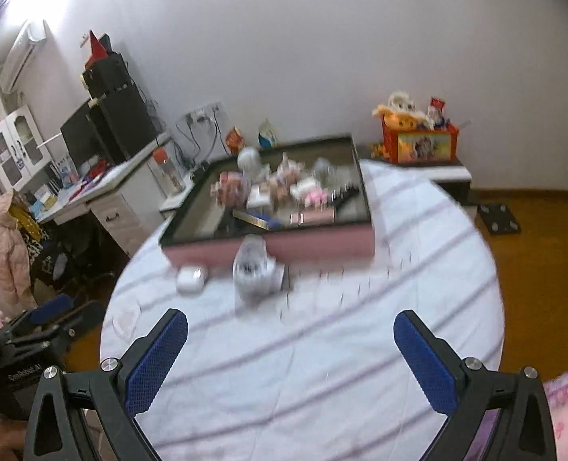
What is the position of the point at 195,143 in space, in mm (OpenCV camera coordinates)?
(-504, -502, 1297)

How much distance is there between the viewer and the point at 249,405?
0.181 meters

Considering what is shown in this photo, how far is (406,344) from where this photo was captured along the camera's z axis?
0.089m

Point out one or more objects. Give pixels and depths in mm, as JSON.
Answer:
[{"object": "orange toy box", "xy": [422, 141], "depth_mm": 872}, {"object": "striped white cloth", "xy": [313, 348], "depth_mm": 211}, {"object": "tipped white mug", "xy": [254, 272], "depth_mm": 265}, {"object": "white earbud case", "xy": [191, 278], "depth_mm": 302}]

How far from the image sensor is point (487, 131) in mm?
926

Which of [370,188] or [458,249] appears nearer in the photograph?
[458,249]

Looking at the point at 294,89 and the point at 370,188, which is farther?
the point at 294,89

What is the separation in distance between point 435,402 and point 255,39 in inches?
49.88

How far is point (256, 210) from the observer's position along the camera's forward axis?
37.2cm

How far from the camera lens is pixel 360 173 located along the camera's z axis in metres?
0.309

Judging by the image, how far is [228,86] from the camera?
1065 millimetres

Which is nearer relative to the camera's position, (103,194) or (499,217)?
(103,194)

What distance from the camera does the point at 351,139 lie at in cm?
39.9

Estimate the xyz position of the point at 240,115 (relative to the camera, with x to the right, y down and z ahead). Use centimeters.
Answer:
(-22.5, -59.7, 116.8)

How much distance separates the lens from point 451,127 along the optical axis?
0.823 m

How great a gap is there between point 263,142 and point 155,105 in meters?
0.725

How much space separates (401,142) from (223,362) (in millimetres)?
1009

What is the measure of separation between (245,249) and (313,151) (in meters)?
0.251
